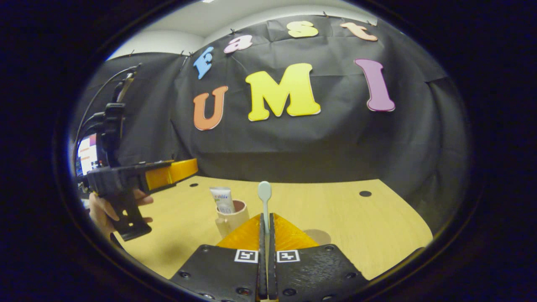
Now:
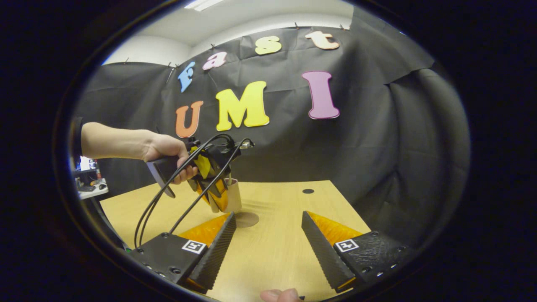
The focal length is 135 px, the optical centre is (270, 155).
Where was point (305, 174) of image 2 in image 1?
[356, 173]
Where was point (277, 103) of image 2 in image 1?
[328, 89]
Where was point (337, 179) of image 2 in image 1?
[387, 178]
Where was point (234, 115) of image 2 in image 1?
[272, 102]
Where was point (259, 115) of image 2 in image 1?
[307, 101]
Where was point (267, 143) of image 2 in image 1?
[318, 137]
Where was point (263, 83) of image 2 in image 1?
[308, 65]
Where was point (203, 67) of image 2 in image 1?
[224, 50]
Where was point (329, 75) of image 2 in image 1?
[380, 65]
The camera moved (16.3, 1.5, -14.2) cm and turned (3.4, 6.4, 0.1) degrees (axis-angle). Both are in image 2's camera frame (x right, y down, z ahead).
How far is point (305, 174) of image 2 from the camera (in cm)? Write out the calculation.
In image 1: (356, 173)
Lens distortion: too large to triangulate
Estimated depth ≈ 71.2 cm
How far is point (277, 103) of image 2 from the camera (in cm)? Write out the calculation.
In image 1: (328, 89)
Lens distortion: too large to triangulate
Estimated depth ≈ 67.9 cm
